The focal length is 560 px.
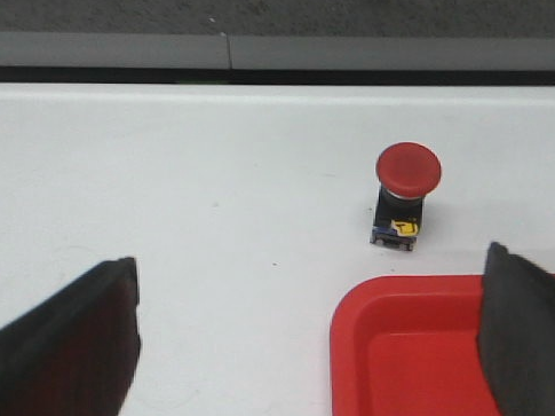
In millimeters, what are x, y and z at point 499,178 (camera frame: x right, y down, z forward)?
(164, -22, 406)

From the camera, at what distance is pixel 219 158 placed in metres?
0.424

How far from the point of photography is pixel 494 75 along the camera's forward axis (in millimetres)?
458

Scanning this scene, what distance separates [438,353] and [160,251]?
0.621ft

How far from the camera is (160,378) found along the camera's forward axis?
0.342 m

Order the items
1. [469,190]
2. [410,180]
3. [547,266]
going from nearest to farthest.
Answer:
[410,180], [547,266], [469,190]

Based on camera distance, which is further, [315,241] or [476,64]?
[476,64]

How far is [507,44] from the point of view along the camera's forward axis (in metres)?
0.420

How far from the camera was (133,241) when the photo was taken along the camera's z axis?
39.0 cm

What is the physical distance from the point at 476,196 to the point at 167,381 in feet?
0.787

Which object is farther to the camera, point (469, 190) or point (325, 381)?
point (469, 190)

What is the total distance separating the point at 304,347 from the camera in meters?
0.346

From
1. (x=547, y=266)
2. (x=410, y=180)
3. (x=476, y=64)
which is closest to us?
(x=410, y=180)

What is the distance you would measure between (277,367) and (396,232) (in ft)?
0.357

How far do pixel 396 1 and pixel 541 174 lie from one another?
0.545 ft

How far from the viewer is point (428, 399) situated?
0.326 m

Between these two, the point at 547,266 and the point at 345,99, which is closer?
the point at 547,266

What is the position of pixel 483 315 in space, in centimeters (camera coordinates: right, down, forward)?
(4.0, 2.1, 10.9)

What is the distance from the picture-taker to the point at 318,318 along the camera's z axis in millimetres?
356

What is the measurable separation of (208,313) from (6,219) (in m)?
0.160

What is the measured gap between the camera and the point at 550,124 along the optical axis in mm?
431

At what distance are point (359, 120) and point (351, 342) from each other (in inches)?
7.50

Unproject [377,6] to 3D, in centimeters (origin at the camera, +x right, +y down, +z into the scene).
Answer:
(7.0, -14.1, 38.1)
